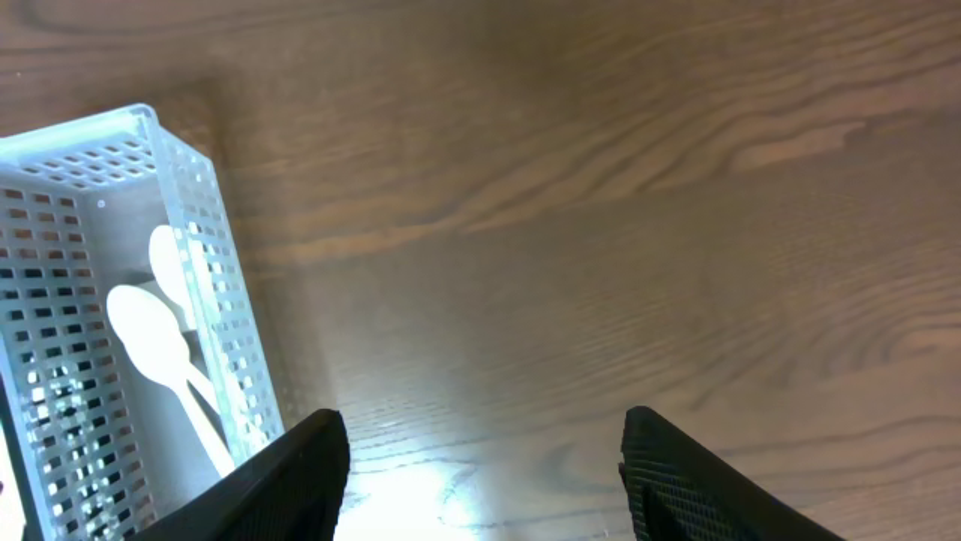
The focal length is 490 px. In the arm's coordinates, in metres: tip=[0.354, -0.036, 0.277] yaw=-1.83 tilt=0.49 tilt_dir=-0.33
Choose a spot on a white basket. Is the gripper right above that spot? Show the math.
White basket: at (105, 179)
Spot straight below the gripper: (463, 335)
Error right in the image ≈ -0.267 m
Error up in the image ≈ 0.115 m
Image right, in the arm's axes = (cos(yaw), sin(yaw)) = (cos(-1.83), sin(-1.83)) = (-0.256, -0.967)
Image up, in the arm's axes = (-sin(yaw), cos(yaw)) = (0.967, -0.256)
Move = error right × image right + error up × image up = -0.267 × (-0.256, -0.967) + 0.115 × (0.967, -0.256) = (0.180, 0.229) m
Goal = tip + move = (0.354, -0.036) + (0.180, 0.229) = (0.534, 0.193) m
Distance to move = √(0.180² + 0.229²) = 0.291 m
Lined up (within 0.02 m)? 0.291 ≥ 0.02, so no
